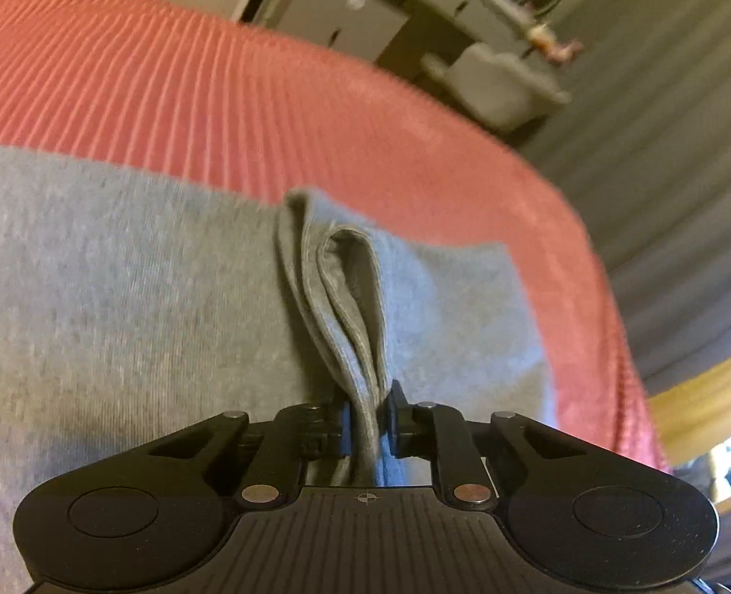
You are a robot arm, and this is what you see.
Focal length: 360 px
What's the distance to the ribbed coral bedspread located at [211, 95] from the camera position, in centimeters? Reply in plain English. Roughly 23.9 cm from the viewpoint.
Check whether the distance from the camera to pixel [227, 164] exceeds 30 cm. no
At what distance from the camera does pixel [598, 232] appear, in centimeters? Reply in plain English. Depth: 115.5 cm.
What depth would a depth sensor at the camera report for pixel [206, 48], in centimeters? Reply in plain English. Somewhere near 27.3 cm.
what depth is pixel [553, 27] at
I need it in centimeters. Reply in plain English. Around 134.5 cm.
